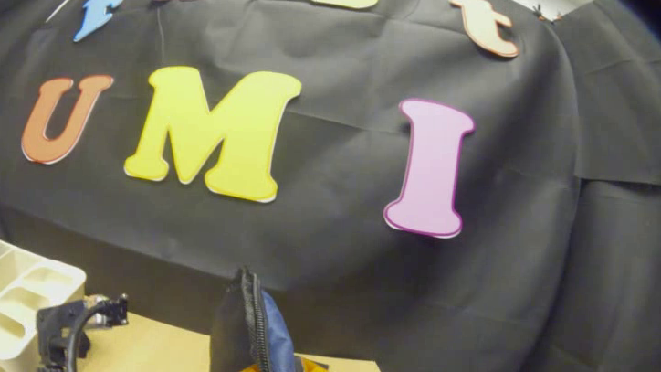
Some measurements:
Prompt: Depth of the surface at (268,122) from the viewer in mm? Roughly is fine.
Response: 592 mm

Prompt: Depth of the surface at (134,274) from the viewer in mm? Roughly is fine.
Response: 534 mm

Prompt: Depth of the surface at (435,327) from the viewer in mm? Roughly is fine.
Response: 564 mm

